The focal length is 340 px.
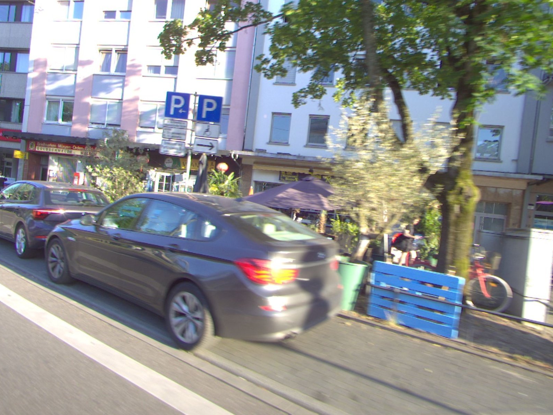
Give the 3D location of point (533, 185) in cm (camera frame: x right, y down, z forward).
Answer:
(1113, -92, 1410)

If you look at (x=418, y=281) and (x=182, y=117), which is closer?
(x=418, y=281)

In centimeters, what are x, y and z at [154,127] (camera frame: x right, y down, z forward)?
(-670, -423, 1948)

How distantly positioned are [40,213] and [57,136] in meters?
17.2

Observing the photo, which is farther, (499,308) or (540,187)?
(540,187)

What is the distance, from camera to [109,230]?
469 cm

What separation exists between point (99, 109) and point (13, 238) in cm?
1564

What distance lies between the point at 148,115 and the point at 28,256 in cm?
1444

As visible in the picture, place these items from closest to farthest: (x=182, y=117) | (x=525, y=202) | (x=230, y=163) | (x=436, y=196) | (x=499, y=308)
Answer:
1. (x=436, y=196)
2. (x=499, y=308)
3. (x=182, y=117)
4. (x=525, y=202)
5. (x=230, y=163)

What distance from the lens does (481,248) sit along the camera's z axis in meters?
6.58

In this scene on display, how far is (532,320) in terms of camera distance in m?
5.35

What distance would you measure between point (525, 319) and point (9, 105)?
37355mm

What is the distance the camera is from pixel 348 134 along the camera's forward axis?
16.1ft

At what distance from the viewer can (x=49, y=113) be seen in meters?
21.8

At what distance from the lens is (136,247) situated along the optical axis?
4.08m

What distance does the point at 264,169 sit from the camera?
55.9 feet

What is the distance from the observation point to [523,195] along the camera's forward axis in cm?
1422

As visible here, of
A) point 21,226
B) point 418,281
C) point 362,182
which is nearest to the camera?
point 418,281

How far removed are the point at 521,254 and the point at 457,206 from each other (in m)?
1.64

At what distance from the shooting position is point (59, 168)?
71.0 ft

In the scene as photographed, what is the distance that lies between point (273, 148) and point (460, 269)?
1308cm

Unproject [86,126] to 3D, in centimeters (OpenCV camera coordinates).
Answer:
(-1091, -447, 2051)
